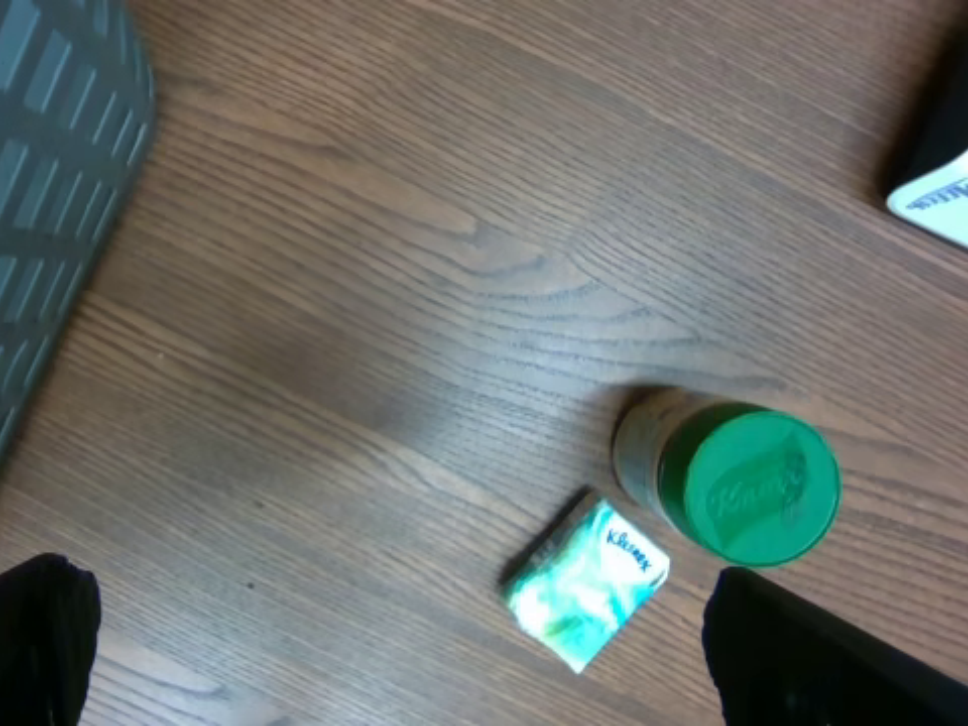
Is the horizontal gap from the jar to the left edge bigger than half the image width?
Yes.
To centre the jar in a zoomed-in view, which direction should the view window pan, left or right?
Right.
